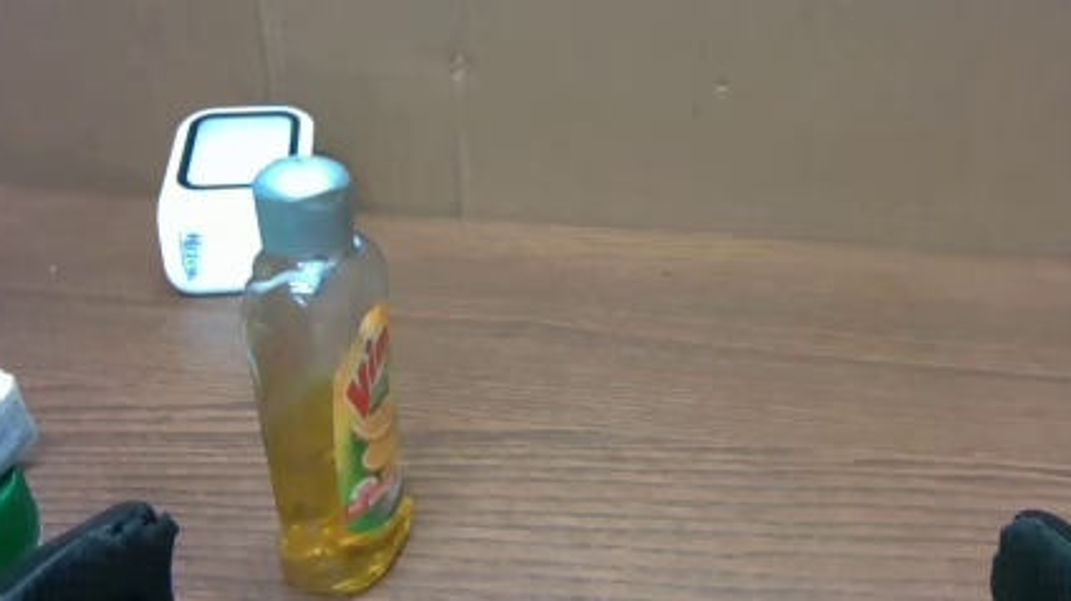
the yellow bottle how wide Around 46 mm
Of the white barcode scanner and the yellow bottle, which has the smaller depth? The yellow bottle
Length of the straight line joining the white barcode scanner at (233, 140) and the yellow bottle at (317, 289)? Around 328 mm
